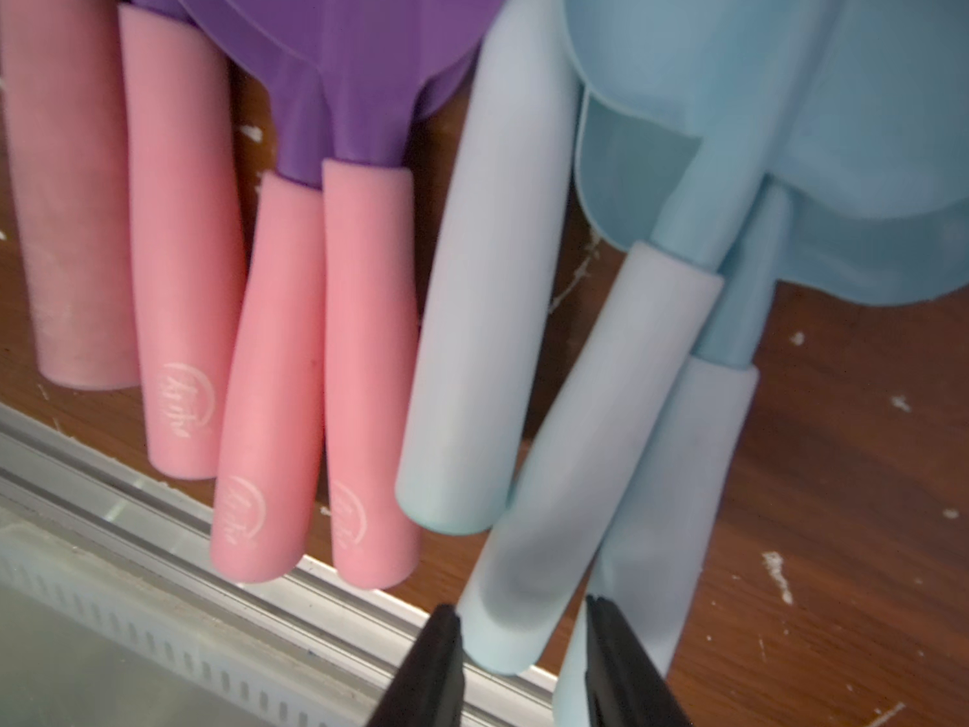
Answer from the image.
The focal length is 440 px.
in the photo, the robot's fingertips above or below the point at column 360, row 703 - Above.
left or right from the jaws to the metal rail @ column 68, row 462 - Left.
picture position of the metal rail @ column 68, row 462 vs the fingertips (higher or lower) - Higher.
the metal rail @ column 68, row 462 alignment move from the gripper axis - The alignment correction needed for the metal rail @ column 68, row 462 in gripper coordinates is 19 centimeters to the left and 3 centimeters down.
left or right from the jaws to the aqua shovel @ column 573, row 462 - Right.
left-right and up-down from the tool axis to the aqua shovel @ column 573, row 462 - The gripper should go 2 centimeters to the right and 3 centimeters up.
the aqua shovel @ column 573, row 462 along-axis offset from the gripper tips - 1 centimeter.
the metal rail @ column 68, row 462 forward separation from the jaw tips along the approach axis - 9 centimeters.
